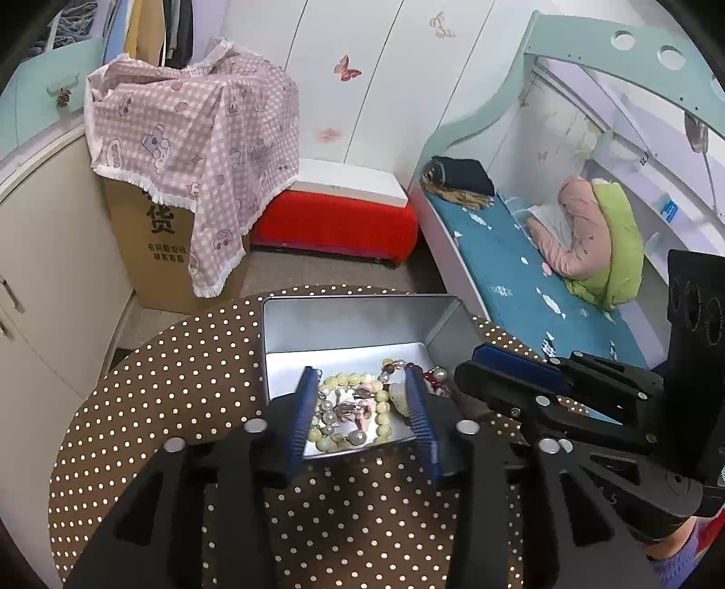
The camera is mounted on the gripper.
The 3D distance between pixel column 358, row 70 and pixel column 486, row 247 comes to 99.3 centimeters.
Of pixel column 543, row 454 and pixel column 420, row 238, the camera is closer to pixel column 543, row 454.
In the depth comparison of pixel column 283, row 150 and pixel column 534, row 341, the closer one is pixel column 534, row 341.
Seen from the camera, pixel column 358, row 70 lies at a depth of 96.0 centimeters.
